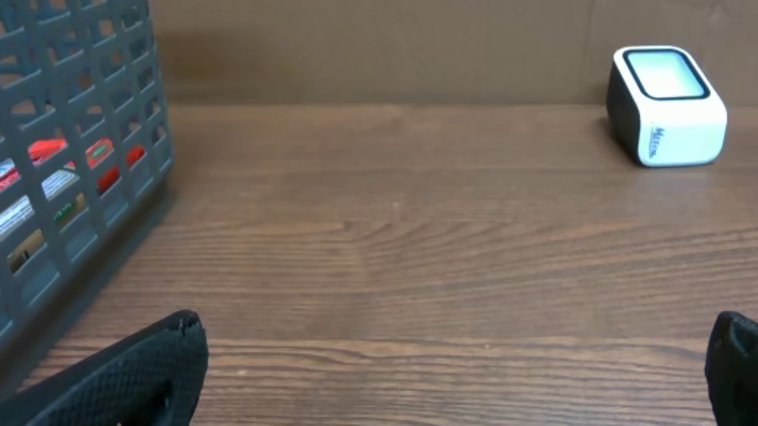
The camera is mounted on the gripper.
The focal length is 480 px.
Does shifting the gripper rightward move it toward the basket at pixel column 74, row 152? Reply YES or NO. NO
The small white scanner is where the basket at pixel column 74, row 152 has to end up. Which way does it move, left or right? Right
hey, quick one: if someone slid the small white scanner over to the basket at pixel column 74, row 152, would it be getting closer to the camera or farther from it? Closer
